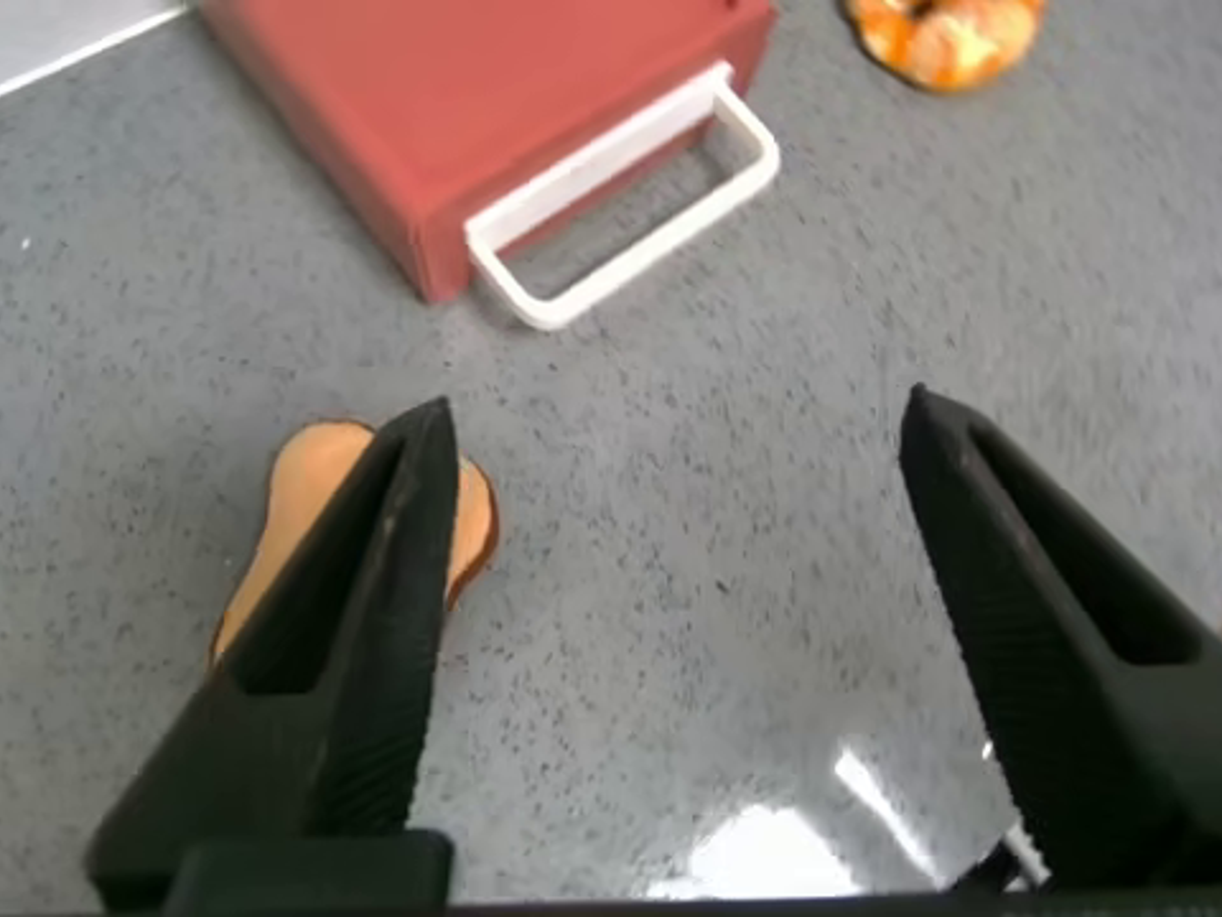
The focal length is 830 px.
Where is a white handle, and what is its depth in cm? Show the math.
Position in the image: (701, 100)
Edge pixels: (588, 142), (660, 256)
Size in the image = sqrt((660 - 588)^2 + (256 - 142)^2) = 135 px
Actual size: about 5.8 cm
Distance = focal length * actual size / size in the image = 830 * 5.8 / 135 = 35.7 cm
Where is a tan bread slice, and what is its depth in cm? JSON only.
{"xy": [316, 457], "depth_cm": 34.2}
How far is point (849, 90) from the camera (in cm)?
45.2
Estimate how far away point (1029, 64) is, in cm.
47.0
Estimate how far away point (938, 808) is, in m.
0.353
